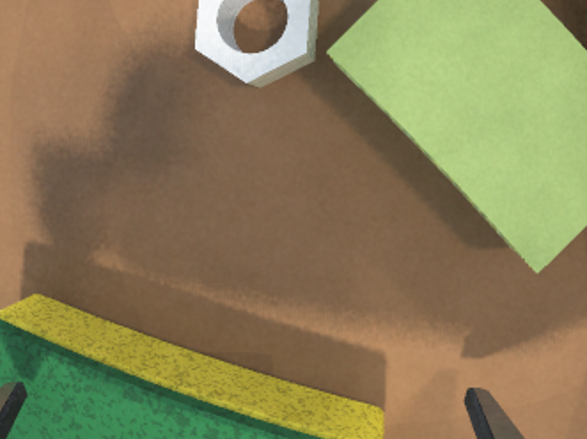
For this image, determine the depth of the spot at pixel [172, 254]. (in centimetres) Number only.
14.0
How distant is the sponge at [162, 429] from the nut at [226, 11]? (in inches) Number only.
3.9
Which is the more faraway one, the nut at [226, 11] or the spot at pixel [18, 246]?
spot at pixel [18, 246]
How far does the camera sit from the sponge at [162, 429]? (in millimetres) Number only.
116
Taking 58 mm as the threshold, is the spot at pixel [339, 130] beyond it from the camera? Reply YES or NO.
YES
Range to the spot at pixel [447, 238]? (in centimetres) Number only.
12.7
